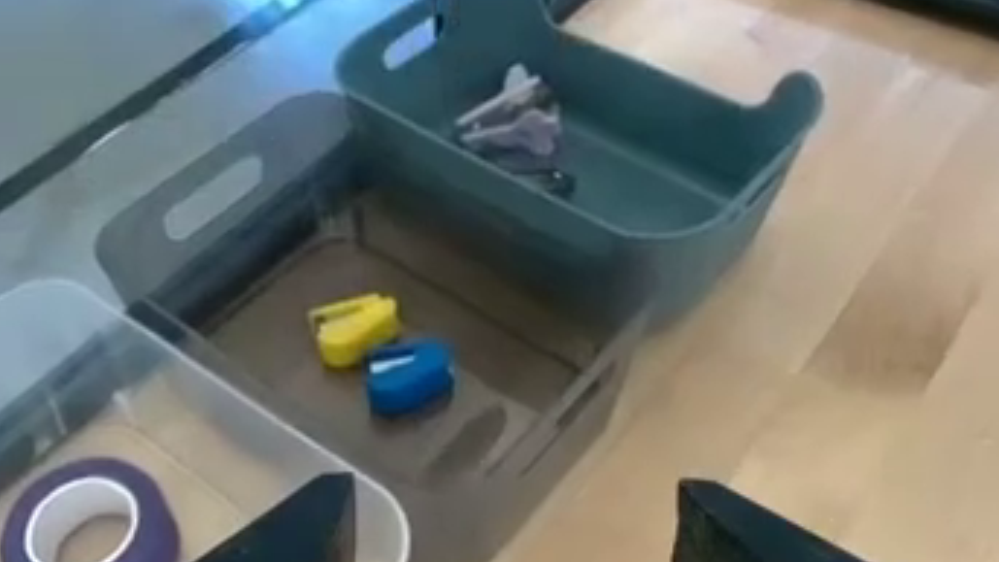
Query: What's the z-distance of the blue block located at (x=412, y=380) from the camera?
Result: The depth is 0.403 meters.
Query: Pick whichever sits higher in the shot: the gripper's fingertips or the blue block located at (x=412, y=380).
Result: The blue block located at (x=412, y=380) is higher in the shot.
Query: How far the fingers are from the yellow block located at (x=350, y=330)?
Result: It's 0.317 meters.
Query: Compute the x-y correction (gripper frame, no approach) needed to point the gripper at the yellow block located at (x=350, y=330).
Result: It's 0.043 meters to the left and 0.079 meters down in the gripper's frame.
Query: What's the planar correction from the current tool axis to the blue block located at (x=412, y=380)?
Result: The sideways and vertical offset from the gripper's axis to the blue block located at (x=412, y=380) is 0.016 meters to the left and 0.093 meters down.
